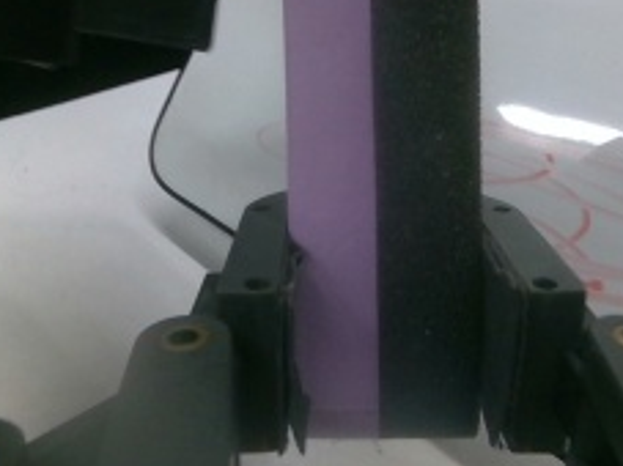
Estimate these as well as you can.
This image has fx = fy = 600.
Q: Estimate depth: the eraser at 377,124. [cm] Return JSON.
A: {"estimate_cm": 7}
